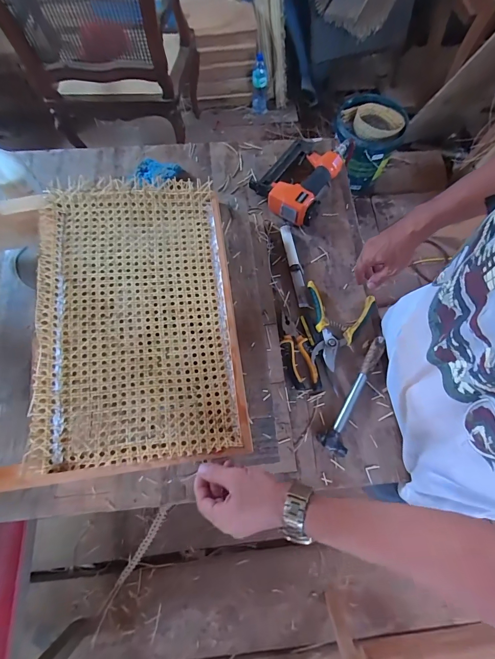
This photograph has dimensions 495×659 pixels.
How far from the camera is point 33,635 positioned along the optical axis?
40.35 inches

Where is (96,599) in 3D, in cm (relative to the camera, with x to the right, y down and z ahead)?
(-51.6, 92.7, 111.0)

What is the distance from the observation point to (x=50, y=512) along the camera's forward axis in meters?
0.541

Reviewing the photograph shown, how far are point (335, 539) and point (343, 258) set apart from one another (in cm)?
54.7

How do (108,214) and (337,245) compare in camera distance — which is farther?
(337,245)

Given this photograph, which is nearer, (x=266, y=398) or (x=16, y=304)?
(x=266, y=398)

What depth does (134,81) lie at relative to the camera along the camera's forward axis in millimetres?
1138

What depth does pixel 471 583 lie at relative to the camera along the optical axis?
0.274m

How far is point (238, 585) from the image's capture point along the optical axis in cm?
113.3

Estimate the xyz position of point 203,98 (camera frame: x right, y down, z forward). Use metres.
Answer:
(-0.235, -1.229, 1.725)

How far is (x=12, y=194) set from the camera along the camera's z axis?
0.624m

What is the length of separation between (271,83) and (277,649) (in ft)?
8.688

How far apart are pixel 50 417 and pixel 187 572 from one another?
994 mm

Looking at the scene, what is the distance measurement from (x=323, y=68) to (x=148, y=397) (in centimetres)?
230.3

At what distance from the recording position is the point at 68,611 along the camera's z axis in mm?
1090

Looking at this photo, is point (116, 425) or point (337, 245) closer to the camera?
point (116, 425)

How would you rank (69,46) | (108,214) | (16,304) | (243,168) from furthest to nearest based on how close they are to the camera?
(69,46), (243,168), (16,304), (108,214)

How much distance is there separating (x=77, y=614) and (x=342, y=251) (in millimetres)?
1428

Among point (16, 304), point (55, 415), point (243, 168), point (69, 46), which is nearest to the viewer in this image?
point (55, 415)

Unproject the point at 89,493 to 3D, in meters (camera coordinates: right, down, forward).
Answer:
(-0.270, 0.281, 0.555)

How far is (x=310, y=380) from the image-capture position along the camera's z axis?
2.026 feet

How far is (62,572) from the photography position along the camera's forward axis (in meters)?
1.139

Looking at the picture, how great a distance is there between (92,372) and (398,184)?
6.485 feet
